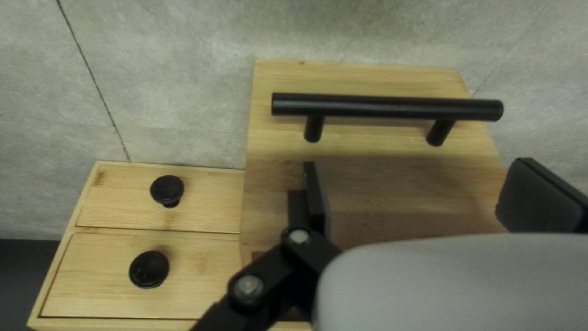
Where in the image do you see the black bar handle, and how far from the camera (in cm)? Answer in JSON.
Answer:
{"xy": [386, 106], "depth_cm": 18.6}

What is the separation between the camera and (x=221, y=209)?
34.1cm

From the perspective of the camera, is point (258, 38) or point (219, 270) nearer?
point (258, 38)

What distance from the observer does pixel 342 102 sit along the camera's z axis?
7.26 inches

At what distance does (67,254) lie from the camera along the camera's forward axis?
298 mm

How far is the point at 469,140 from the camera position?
20.8 cm

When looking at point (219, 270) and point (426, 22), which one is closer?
point (426, 22)

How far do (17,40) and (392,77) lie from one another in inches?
10.55

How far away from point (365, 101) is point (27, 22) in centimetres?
23.0

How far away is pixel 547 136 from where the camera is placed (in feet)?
1.065

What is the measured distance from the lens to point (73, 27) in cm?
22.4

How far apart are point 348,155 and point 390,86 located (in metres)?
0.071

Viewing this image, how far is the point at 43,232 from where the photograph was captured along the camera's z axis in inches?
21.33

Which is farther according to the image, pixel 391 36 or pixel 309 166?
pixel 391 36

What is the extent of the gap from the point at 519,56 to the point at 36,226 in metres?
0.659

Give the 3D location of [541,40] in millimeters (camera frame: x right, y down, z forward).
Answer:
(177, -90, 233)

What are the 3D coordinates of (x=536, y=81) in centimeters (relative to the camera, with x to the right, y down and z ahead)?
(19.7, -7.0, 26.5)

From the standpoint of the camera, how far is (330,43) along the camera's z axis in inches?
9.27
